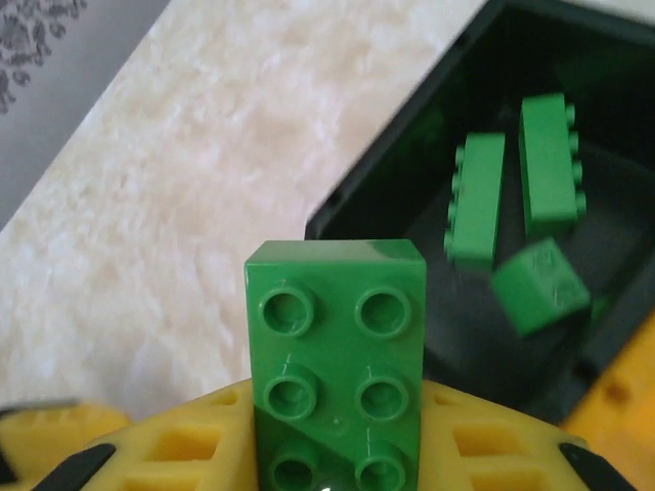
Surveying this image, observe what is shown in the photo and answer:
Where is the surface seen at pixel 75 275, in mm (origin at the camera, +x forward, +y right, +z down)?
(342, -216, 22)

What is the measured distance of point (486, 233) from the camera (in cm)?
19.2

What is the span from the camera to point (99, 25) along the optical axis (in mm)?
420

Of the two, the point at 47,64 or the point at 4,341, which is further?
the point at 47,64

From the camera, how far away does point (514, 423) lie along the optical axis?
2.71 inches

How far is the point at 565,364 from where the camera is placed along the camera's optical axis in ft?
0.426

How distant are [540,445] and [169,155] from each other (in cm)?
34.5

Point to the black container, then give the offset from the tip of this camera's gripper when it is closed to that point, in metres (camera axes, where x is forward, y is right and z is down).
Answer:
(394, 169), offset (0.094, 0.030, -0.073)

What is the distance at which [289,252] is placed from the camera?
77 millimetres

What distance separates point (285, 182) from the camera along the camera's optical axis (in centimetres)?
28.9

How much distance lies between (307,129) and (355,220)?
5.22 inches

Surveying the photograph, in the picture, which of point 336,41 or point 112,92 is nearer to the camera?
point 336,41

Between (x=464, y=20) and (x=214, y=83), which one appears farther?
(x=214, y=83)

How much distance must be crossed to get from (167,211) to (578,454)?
0.319 meters

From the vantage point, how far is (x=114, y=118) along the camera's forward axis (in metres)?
0.388

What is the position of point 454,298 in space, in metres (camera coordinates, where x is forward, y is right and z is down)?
(0.218, 0.069, 0.026)

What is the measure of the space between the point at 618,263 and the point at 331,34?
0.836 feet

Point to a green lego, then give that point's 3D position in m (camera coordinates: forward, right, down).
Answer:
(338, 349), at (0.071, 0.002, 0.018)

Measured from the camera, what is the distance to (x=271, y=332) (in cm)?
6.9
